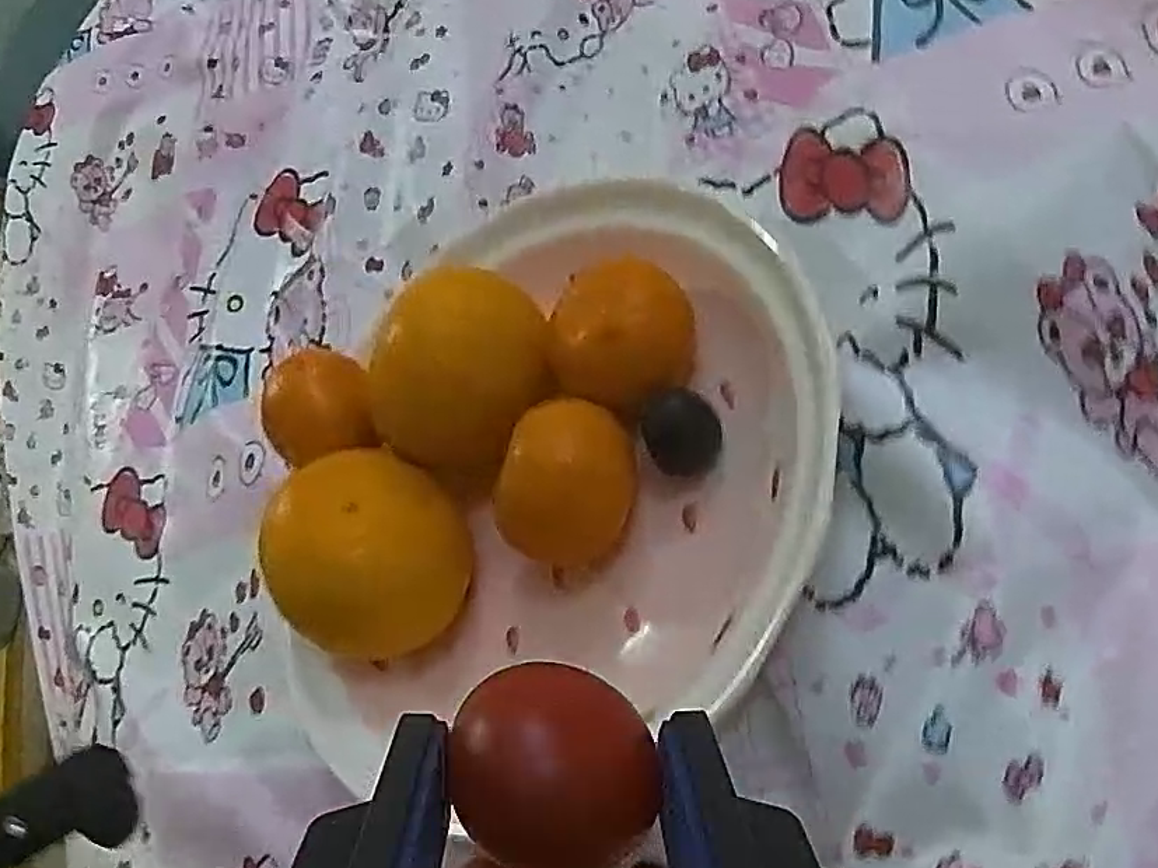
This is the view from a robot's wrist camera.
the depth move for the small dark fruit at 677,427 to reach the tomato at 553,762, relative to the camera, is closer
the tomato at 553,762 is the destination; in depth from the camera, the plate at 677,623 goes closer
Toward the small dark fruit at 677,427, the tomato at 553,762 must move in the image in this vertical direction: up.
In image terms, the vertical direction the small dark fruit at 677,427 must move to reach the plate at 677,623 is down.
